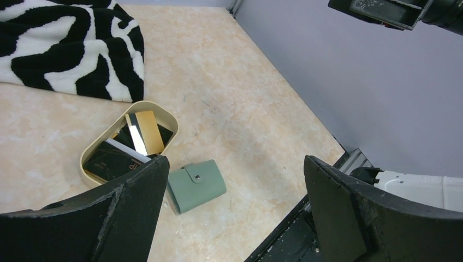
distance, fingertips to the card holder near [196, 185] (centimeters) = 31.9
